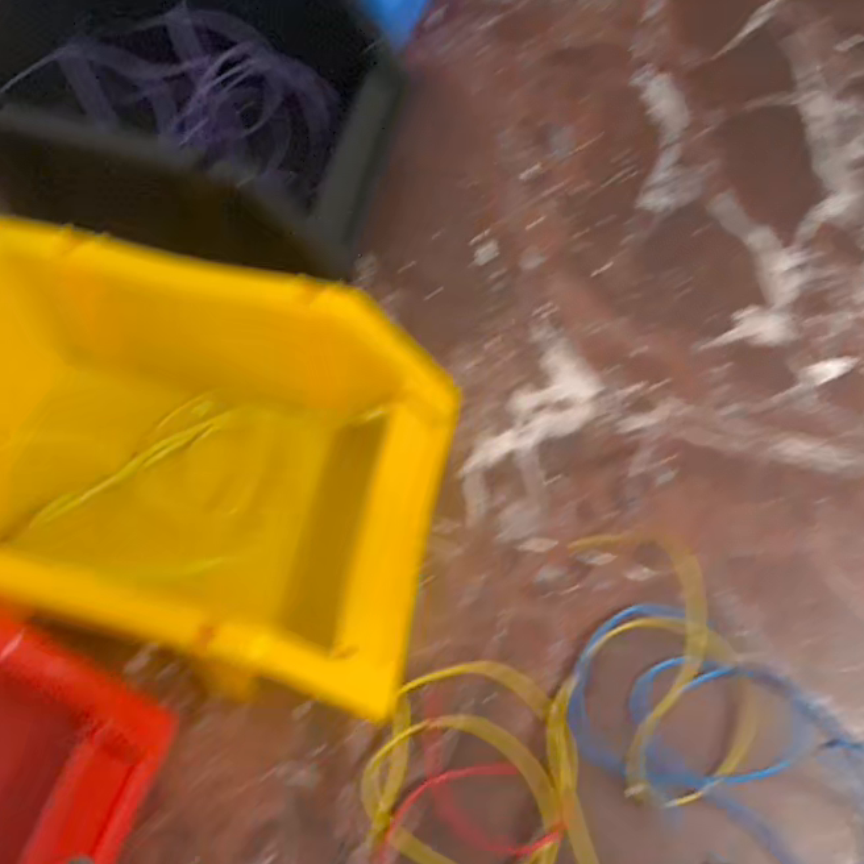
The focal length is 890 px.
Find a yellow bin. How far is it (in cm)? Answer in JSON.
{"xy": [157, 443], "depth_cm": 36.8}
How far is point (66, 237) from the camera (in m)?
0.32
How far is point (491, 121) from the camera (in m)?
0.45
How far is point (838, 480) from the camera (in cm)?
36.8
